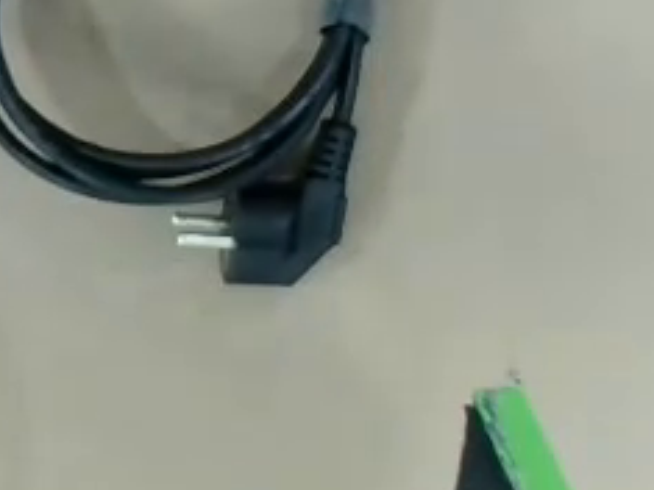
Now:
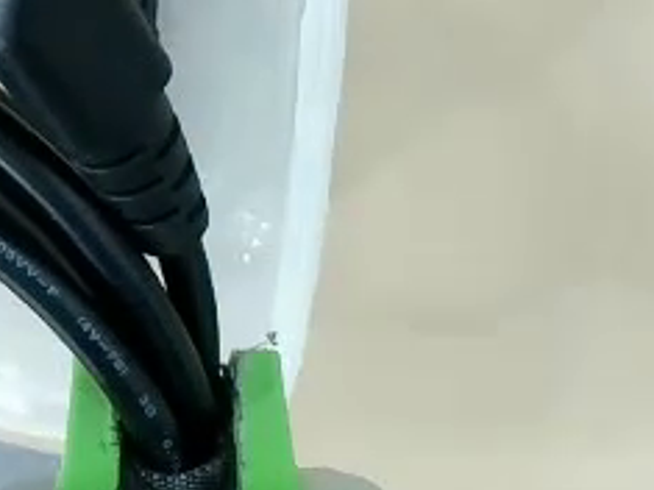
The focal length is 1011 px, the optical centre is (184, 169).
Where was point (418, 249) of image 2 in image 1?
out of view
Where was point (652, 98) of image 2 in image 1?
out of view
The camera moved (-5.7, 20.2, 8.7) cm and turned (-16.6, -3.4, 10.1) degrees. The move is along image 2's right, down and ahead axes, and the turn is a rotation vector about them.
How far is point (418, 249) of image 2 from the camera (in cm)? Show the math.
Same point in image 1: out of view, so can't triangulate
Depth ≈ 38.8 cm
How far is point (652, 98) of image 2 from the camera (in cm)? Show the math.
Same point in image 1: out of view, so can't triangulate
Depth ≈ 34.3 cm
